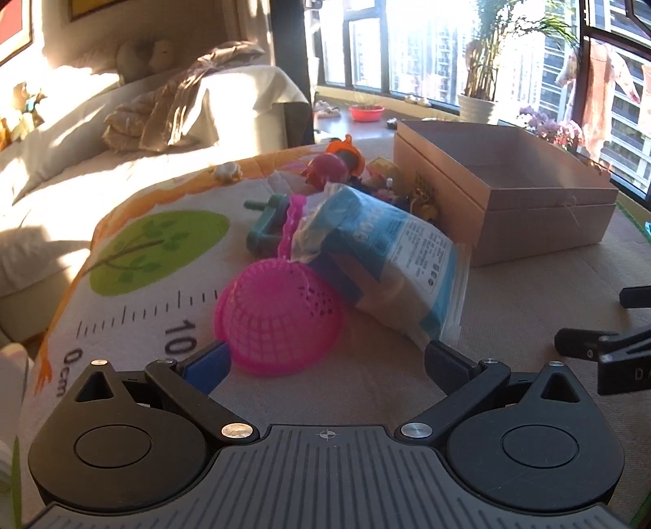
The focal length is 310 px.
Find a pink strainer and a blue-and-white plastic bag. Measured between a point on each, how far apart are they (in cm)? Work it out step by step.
Pink strainer: at (279, 316), depth ≈ 16.2 cm
Blue-and-white plastic bag: at (387, 261), depth ≈ 16.5 cm
Gap in the image plane ≈ 6.6 cm
Depth gap = 16.5 − 16.2 = 0.3 cm
Straight-line distance = √(gap in the image plane² + depth gap²) = √(6.6² + 0.3²) = 6.6 cm
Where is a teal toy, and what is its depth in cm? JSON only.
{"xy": [263, 239], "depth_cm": 24.3}
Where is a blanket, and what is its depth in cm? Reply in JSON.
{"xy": [145, 123], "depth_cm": 76.7}
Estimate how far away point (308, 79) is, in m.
1.323
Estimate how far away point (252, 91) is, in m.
0.764
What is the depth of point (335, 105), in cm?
312.0
